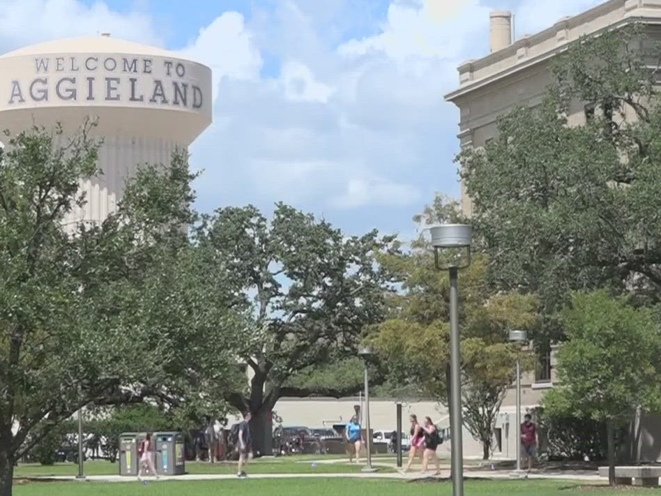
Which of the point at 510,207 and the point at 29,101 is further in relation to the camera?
the point at 29,101

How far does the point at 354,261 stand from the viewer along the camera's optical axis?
2902 inches

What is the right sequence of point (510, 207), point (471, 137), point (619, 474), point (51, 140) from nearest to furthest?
point (51, 140) < point (619, 474) < point (510, 207) < point (471, 137)

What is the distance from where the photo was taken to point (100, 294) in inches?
786

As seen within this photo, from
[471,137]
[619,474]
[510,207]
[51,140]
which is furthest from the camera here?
[471,137]

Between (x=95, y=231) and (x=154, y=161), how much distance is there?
50.6 metres

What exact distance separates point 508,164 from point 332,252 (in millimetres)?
24380

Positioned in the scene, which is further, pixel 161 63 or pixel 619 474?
pixel 161 63

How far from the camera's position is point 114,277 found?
20387 millimetres

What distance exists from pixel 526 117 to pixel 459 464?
103 ft

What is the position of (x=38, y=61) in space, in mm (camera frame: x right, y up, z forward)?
(-10658, 6807, 68061)

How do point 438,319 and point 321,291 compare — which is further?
point 321,291

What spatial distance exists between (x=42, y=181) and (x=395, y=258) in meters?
25.3

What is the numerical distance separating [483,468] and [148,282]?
3475 cm

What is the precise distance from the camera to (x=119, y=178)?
7028 centimetres

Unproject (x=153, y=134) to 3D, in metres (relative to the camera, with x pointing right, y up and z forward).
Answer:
(-6.71, 4.32, 70.54)

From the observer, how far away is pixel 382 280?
73416 millimetres

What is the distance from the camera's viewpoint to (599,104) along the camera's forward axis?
51738mm

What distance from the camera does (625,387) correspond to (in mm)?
37525

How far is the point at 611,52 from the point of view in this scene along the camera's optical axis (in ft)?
168

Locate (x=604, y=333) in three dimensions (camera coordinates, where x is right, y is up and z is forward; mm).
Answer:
(5638, -1749, 37849)

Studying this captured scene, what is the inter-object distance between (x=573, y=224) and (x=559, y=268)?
1434mm

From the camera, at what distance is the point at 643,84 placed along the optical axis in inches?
2024
